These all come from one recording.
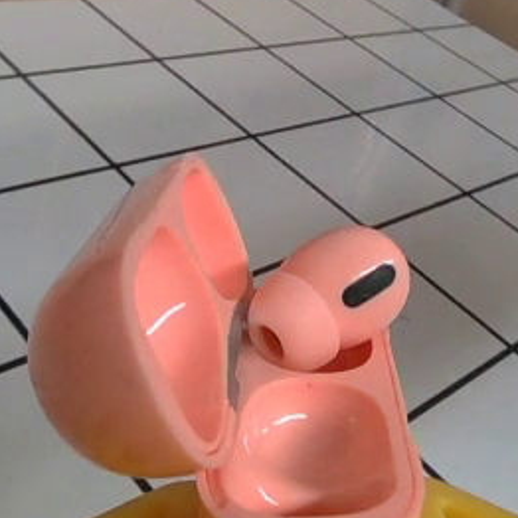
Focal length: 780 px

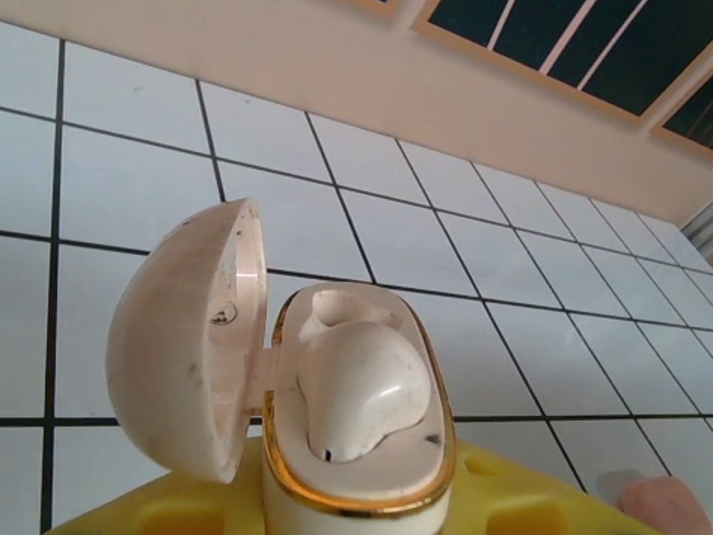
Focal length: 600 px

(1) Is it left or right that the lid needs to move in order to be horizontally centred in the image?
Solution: Right
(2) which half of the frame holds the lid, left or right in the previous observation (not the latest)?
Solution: Left
